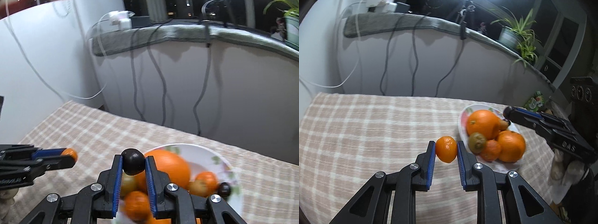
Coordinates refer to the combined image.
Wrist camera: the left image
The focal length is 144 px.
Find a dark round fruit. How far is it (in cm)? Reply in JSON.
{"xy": [133, 164], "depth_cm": 11.8}
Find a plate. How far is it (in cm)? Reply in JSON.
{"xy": [206, 153], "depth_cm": 19.9}
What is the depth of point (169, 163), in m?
0.160
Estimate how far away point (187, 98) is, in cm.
42.5
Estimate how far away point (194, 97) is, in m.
0.408
